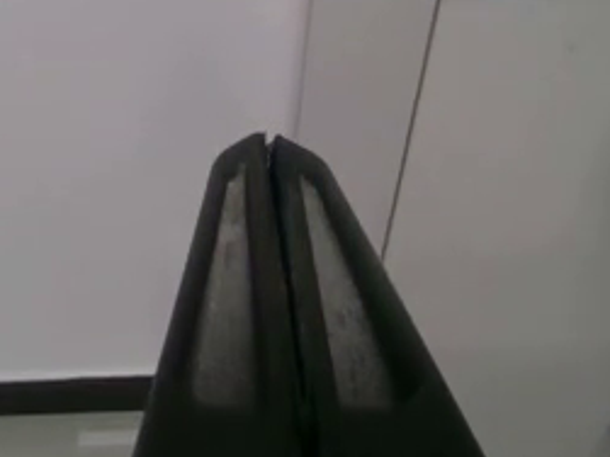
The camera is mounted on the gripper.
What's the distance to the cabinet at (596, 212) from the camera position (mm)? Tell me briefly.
Close to 544 millimeters.
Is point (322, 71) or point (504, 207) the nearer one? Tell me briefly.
Point (504, 207), it seems.
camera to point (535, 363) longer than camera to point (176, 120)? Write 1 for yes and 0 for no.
0
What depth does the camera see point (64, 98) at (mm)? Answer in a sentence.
I'd estimate 728 millimeters.
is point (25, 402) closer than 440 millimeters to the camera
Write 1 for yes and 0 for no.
0
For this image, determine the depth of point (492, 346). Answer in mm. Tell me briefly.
627 millimeters or so.
